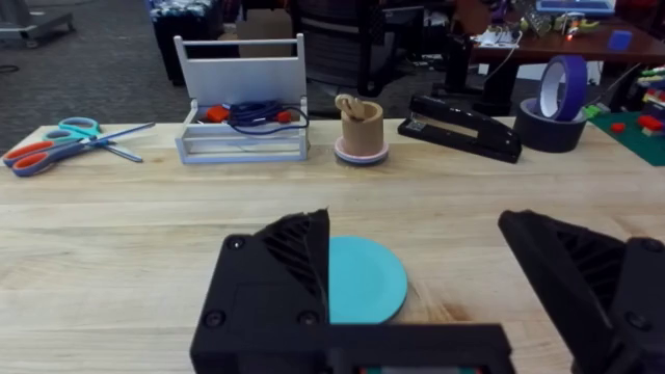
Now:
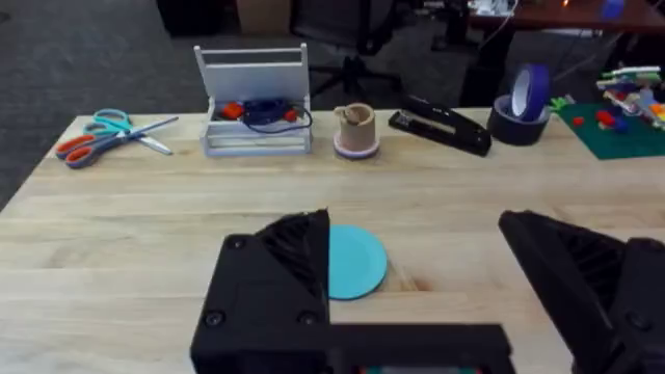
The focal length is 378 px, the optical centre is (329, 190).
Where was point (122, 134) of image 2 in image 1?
[86, 140]
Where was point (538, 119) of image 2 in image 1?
[575, 120]
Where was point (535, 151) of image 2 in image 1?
[575, 157]
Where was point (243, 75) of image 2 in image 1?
[231, 72]
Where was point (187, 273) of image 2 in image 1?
[137, 297]
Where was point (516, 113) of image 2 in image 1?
[547, 114]
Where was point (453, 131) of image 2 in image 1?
[475, 134]
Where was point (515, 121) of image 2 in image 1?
[548, 121]
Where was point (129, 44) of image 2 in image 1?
[131, 92]
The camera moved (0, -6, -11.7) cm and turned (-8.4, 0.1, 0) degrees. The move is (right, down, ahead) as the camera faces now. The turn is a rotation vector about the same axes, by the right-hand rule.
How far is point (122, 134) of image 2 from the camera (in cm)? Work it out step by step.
In image 1: (86, 140)
Lens distortion: small
Corrected for the turn = (86, 140) rotated by (8.4, -0.1, 0) degrees = (78, 82)
Parallax in y = 82 - 134 = -52 px
Pixels from centre = 82 - 190 = -108 px
Depth = (focal length * move down - pixels from centre * move ahead) / parallax = (378 * (-6) - (-108) * (-11.7)) / (-52) = (-2268 - 1263.6) / (-52) = -3531.6 / (-52) = 67.9 cm
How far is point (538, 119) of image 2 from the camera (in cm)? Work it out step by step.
In image 1: (575, 120)
Lens distortion: small
Corrected for the turn = (575, 120) rotated by (8.4, -0.1, 0) degrees = (584, 61)
Parallax in y = 61 - 119 = -58 px
Pixels from centre = 61 - 190 = -129 px
Depth = (focal length * move down - pixels from centre * move ahead) / parallax = (378 * (-6) - (-129) * (-11.7)) / (-58) = (-2268 - 1509.3) / (-58) = -3777.3 / (-58) = 65.1 cm
